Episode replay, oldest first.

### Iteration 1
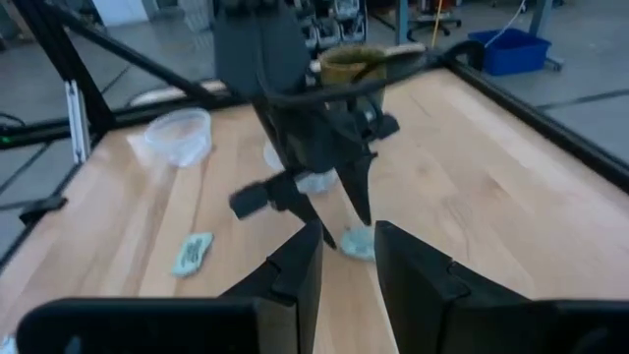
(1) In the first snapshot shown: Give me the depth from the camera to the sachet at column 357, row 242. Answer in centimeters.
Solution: 34.0

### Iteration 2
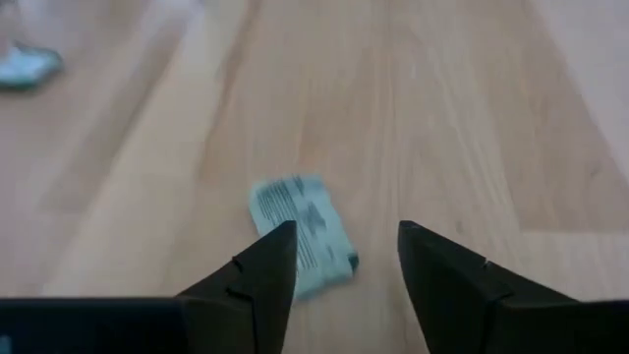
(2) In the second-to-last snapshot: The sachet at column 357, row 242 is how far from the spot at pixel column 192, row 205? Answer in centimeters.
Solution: 23.0
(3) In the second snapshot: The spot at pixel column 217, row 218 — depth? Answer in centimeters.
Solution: 14.2

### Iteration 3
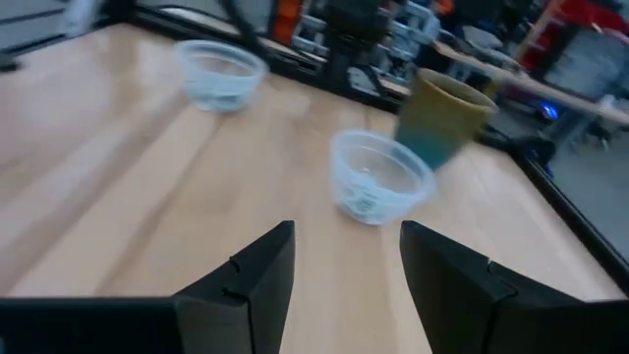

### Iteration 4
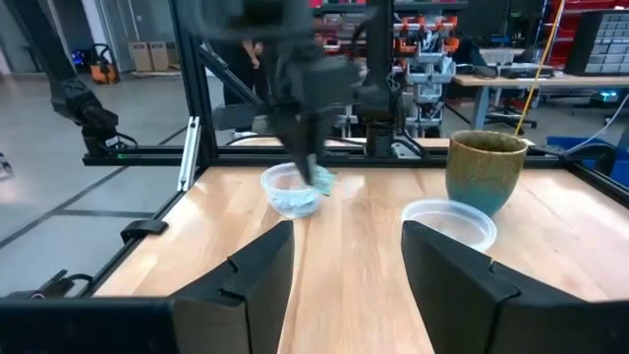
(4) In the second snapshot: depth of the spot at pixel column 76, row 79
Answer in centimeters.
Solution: 20.8
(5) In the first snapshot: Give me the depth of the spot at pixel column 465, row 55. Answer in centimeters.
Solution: 66.4

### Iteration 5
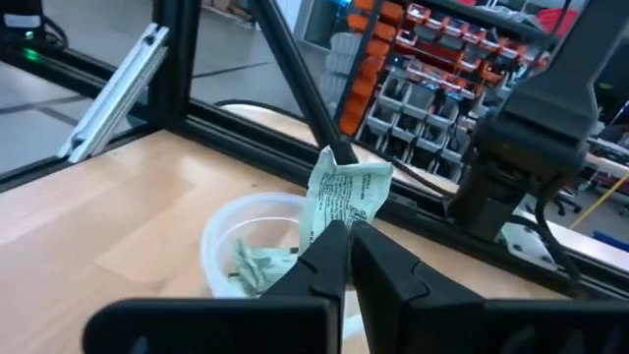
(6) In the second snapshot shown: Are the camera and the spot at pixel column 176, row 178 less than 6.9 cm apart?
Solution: no
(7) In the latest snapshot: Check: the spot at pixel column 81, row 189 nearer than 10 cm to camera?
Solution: no
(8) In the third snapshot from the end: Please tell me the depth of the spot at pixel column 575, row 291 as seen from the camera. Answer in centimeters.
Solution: 33.0
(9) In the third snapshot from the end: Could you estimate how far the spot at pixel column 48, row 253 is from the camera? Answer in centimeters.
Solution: 19.4
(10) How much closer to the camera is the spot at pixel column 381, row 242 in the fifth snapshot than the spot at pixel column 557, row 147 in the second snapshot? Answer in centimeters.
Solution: 6.3
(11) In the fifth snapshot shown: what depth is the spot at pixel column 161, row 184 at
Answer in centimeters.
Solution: 27.4
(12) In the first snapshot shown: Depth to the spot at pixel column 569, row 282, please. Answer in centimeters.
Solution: 27.7
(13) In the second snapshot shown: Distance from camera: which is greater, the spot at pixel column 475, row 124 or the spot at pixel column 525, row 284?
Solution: spot at pixel column 475, row 124
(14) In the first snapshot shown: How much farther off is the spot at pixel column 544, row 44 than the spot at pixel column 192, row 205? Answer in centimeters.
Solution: 189.6
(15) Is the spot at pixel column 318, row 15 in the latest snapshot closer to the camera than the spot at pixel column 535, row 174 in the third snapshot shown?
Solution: no
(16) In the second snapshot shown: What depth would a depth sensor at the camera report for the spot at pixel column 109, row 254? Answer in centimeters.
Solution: 13.6
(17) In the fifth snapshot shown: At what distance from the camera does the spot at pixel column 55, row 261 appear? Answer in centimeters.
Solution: 18.4
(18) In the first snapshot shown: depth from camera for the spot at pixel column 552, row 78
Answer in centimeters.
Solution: 228.1
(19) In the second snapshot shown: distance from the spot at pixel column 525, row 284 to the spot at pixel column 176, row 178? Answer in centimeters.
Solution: 14.6
